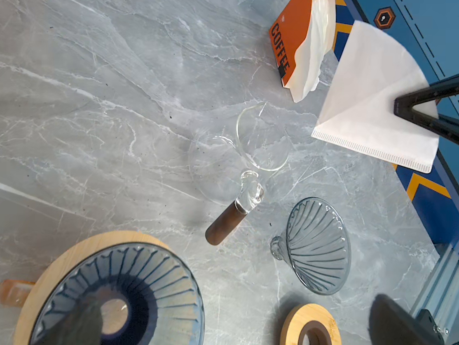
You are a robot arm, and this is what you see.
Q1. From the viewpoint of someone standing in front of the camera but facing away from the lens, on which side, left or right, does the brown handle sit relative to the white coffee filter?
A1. left

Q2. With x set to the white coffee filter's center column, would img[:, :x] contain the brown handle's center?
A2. yes

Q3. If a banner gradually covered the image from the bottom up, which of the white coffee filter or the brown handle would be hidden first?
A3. the brown handle

